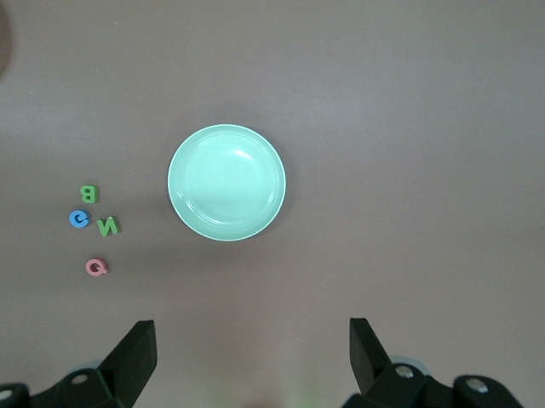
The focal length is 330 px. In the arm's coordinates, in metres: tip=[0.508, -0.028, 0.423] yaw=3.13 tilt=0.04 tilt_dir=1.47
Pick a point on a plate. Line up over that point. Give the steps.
Plate: pixel (226, 172)
Going straight down, the gripper lands at: (266, 201)
Gap right in the image ~ -0.070 m
Gap up in the image ~ 0.051 m
Image right, in the arm's axes = (cos(yaw), sin(yaw)) = (cos(3.13), sin(3.13)) = (-1.000, 0.012)
Image up, in the arm's axes = (-sin(yaw), cos(yaw)) = (-0.012, -1.000)
Move = gap right * image right + gap up * image up = -0.070 * (-1.000, 0.012) + 0.051 * (-0.012, -1.000) = (0.069, -0.052) m
New position = tip + move = (0.508, -0.028) + (0.069, -0.052) = (0.577, -0.080) m
Length of the move = sqrt(0.069**2 + (-0.052)**2) = 0.086 m
Lined up before the move (within 0.02 m)? 0.086 >= 0.02, so no
